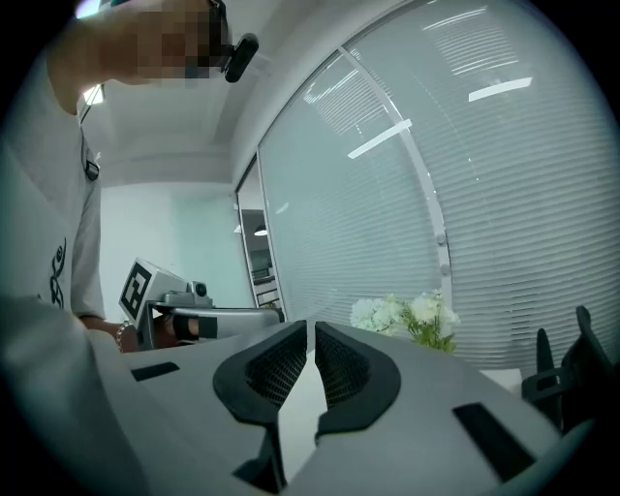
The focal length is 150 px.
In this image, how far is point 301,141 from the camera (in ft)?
2.585

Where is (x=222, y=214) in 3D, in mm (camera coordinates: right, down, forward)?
(-1190, -448, 1758)

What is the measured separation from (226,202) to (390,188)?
2025 mm

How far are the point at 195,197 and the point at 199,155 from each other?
726 mm

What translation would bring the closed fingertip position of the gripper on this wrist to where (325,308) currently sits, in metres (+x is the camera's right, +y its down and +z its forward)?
(0.092, 0.294, 0.691)

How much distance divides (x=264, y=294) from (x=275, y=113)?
2.104 metres

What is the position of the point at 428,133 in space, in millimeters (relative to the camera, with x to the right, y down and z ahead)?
(396, -388, 334)

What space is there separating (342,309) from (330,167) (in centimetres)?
72.2

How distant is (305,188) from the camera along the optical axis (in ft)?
2.668

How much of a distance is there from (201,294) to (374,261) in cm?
56.9

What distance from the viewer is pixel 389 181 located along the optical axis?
0.479 meters

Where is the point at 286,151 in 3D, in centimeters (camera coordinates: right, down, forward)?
(-17.5, -67.8, 91.0)

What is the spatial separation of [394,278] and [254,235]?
1.877 metres

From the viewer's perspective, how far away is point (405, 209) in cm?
45.6

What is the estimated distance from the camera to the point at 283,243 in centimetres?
104.7

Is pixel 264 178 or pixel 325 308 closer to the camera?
pixel 325 308

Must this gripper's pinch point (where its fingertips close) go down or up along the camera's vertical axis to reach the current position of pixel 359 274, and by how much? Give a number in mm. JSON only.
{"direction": "down", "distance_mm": 65}

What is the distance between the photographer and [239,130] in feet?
5.151

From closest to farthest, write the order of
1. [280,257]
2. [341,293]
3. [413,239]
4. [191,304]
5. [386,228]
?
[191,304], [413,239], [386,228], [341,293], [280,257]

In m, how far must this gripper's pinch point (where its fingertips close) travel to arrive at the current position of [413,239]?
0.503

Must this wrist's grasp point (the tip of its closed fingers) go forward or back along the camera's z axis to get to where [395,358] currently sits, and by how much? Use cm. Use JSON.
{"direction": "back", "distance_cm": 5.2}

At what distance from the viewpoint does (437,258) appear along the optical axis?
1.277 ft

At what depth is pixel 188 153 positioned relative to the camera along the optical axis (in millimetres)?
1538

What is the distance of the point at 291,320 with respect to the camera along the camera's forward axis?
3.633 feet

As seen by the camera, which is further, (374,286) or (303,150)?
(303,150)

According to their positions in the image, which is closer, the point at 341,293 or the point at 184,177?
the point at 341,293

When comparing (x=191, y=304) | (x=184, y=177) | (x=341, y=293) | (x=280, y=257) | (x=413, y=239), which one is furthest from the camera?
(x=184, y=177)
